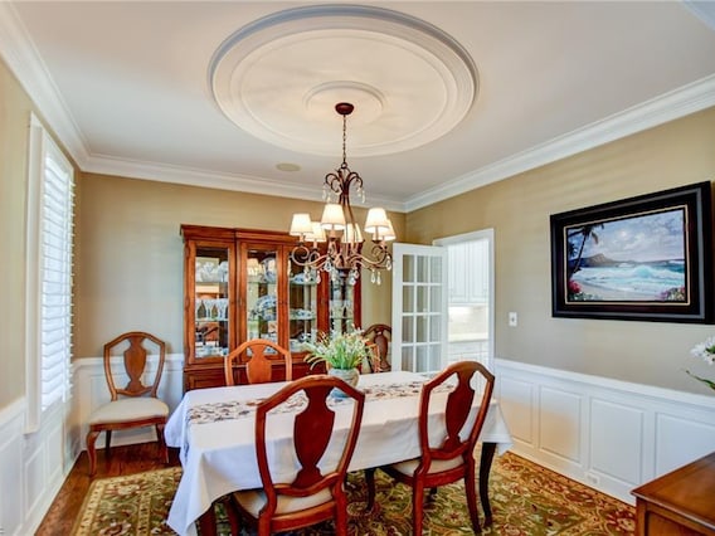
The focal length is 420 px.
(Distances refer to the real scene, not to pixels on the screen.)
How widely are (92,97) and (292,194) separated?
226 centimetres

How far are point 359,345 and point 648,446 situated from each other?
1.97 m

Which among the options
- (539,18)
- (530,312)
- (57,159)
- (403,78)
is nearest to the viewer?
(539,18)

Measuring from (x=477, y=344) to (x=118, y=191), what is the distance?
4.45 m

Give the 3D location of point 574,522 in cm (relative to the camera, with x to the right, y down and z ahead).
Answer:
(131, 154, 252)

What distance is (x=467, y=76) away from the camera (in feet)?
7.41

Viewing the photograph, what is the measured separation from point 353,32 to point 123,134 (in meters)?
2.20

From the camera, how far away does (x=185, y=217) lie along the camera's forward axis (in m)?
4.19

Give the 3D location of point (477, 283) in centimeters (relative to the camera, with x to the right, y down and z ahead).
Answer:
(160, 21, 559)

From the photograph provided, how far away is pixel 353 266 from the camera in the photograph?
2711 mm

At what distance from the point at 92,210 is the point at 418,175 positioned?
307 cm

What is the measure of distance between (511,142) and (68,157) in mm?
3469

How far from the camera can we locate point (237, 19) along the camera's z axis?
1879mm

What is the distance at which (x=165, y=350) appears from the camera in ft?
13.1

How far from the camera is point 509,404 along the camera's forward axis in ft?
12.2

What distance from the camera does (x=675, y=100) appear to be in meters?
2.50

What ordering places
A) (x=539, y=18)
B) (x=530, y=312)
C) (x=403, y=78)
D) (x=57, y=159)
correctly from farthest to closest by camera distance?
(x=530, y=312) > (x=57, y=159) > (x=403, y=78) > (x=539, y=18)

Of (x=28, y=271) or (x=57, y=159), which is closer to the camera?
(x=28, y=271)

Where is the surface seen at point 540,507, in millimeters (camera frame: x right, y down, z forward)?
(1188, 1552, 2714)

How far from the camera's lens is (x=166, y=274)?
4.08 metres

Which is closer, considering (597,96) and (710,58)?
(710,58)

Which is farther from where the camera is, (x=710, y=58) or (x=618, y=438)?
(x=618, y=438)

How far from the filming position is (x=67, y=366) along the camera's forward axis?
3.01 m
